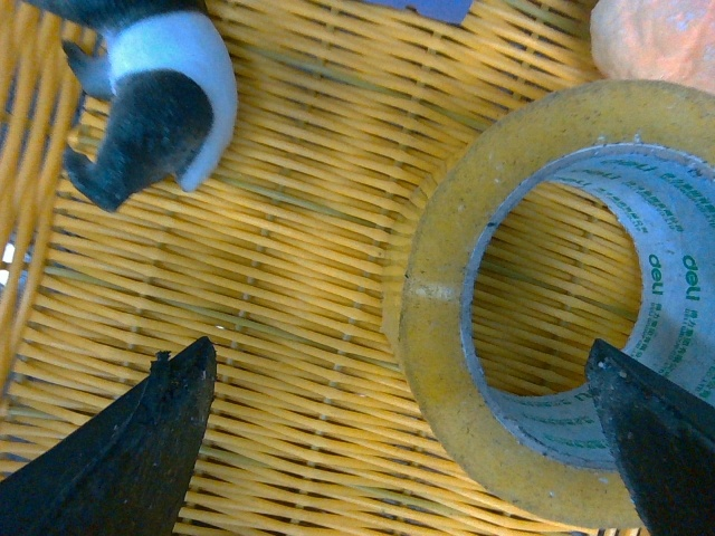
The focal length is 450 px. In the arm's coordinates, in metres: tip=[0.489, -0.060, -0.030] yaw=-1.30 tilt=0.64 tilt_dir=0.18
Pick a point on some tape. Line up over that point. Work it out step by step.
Tape: pixel (446, 335)
Where the gripper would land: (399, 354)
Error right in the image ≈ 0.012 m
Error up in the image ≈ 0.004 m
Image right, in the arm's axes = (cos(yaw), sin(yaw)) = (cos(-1.30), sin(-1.30)) = (0.267, -0.964)
Image up, in the arm's axes = (-sin(yaw), cos(yaw)) = (0.964, 0.267)
Move = error right · image right + error up · image up = 0.012 · (0.267, -0.964) + 0.004 · (0.964, 0.267) = (0.007, -0.011) m
Goal = tip + move = (0.489, -0.060) + (0.007, -0.011) = (0.496, -0.071) m
Length of the move = √(0.007² + (-0.011)²) = 0.013 m
Lined up to begin with (within 0.02 m)? 0.013 < 0.02, so yes
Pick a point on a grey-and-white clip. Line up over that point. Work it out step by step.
Grey-and-white clip: pixel (156, 99)
Where the gripper would land: (399, 354)
Error right in the image ≈ -0.060 m
Error up in the image ≈ 0.059 m
Image right, in the arm's axes = (cos(yaw), sin(yaw)) = (cos(-1.30), sin(-1.30)) = (0.267, -0.964)
Image up, in the arm's axes = (-sin(yaw), cos(yaw)) = (0.964, 0.267)
Move = error right · image right + error up · image up = -0.060 · (0.267, -0.964) + 0.059 · (0.964, 0.267) = (0.041, 0.074) m
Goal = tip + move = (0.489, -0.060) + (0.041, 0.074) = (0.530, 0.014) m
Length of the move = √(0.041² + 0.074²) = 0.085 m
Lined up to begin with (within 0.02 m)? 0.085 ≥ 0.02, so no
